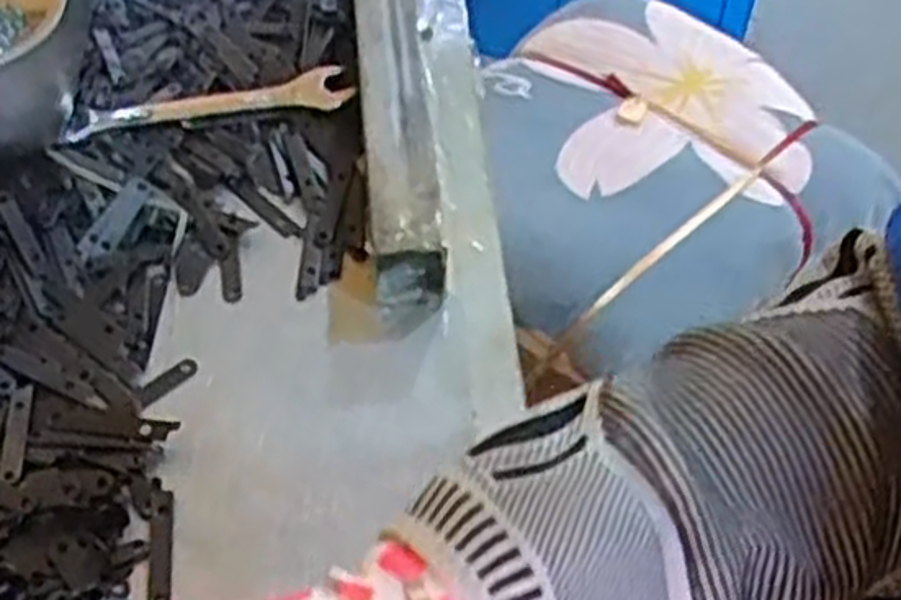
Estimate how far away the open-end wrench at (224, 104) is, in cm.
54.8
